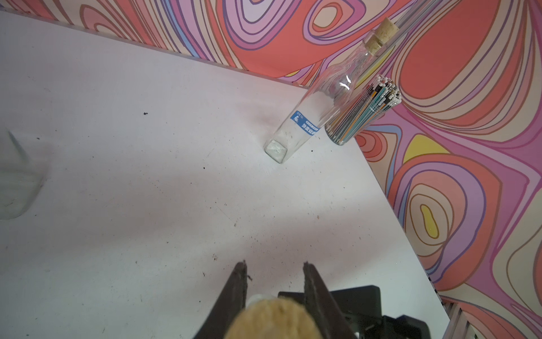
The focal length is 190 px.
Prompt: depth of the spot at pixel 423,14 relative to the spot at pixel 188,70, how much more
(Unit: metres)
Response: 0.143 metres farther.

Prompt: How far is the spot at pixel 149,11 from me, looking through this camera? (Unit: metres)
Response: It's 0.357 metres away.

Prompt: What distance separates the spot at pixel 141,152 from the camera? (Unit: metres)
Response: Approximately 0.279 metres.

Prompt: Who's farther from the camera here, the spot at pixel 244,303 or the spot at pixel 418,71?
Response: That would be the spot at pixel 418,71.

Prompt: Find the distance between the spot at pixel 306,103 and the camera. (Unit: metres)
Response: The camera is 0.305 metres from the spot at pixel 306,103.

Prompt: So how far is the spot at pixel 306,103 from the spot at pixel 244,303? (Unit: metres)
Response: Looks like 0.273 metres.

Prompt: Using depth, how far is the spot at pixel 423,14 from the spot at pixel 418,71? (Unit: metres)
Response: 0.145 metres

